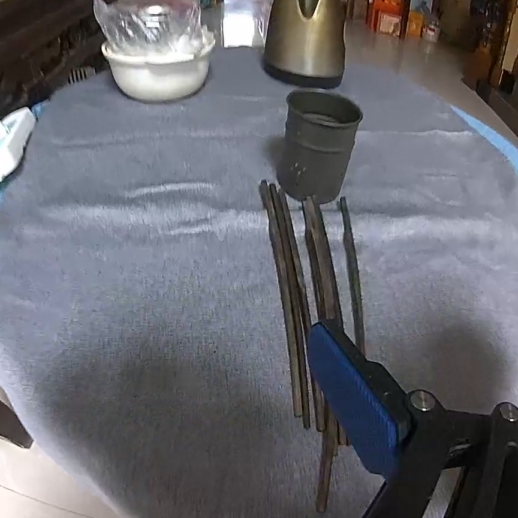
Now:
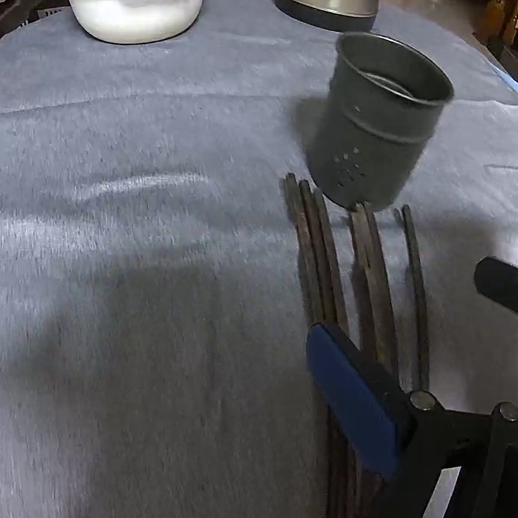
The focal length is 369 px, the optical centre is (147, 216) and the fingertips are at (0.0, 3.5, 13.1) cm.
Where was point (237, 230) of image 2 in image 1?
[230, 211]
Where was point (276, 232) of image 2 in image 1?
[254, 212]
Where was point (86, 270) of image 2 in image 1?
[137, 234]
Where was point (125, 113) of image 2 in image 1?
[156, 148]
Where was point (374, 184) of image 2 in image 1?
[319, 184]
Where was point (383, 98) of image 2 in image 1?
[317, 127]
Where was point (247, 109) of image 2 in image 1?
[238, 145]
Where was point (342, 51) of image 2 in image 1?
[290, 101]
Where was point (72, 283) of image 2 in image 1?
[127, 241]
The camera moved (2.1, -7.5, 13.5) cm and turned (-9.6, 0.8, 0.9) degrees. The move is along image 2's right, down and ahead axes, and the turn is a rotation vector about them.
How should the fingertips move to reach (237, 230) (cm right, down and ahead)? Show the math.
Match in image 1: (230, 211)
Lens distortion: small
With the camera's turn undone = (230, 211) rotated by (9.6, -0.8, -0.9) degrees = (225, 147)
Disparity in y = 147 - 230 = -83 px
Pixels from centre = 147 - 216 = -69 px
Depth = (focal length * move down - pixels from centre * move ahead) / disparity = (369 * (-7.5) - (-69) * 13.5) / (-83) = (-2767.5 - (-931.5)) / (-83) = -1836 / (-83) = 22.1 cm
Right of the camera = (x - centre x) * depth / focal length = (237 - 147) * 22.1 / 369 = 5.4 cm
Down from the camera = (y - centre y) * depth / focal length = (230 - 216) * 22.1 / 369 = 0.8 cm
From the fingertips = (right, down, depth) - fingertips = (5.4, 0.8, 22.1) - (0.0, 3.5, 13.1) = (5.4, -2.7, 9.0) cm
Between the fingers? no
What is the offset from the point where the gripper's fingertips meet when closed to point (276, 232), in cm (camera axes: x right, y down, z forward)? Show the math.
Match in image 1: (254, 212)
Lens distortion: small
With the camera's turn undone = (254, 212) rotated by (9.6, -0.8, -0.9) degrees = (250, 148)
Disparity in y = 148 - 232 = -84 px
Pixels from centre = 148 - 216 = -68 px
Depth = (focal length * move down - pixels from centre * move ahead) / disparity = (369 * (-7.5) - (-68) * 13.5) / (-84) = (-2767.5 - (-918)) / (-84) = -1849.5 / (-84) = 22.0 cm
Right of the camera: about 8.0 cm
Down from the camera: about 1.0 cm
From the fingertips = (right, down, depth) - fingertips = (8.0, 1.0, 22.0) - (0.0, 3.5, 13.1) = (8.0, -2.5, 8.9) cm
Between the fingers? no
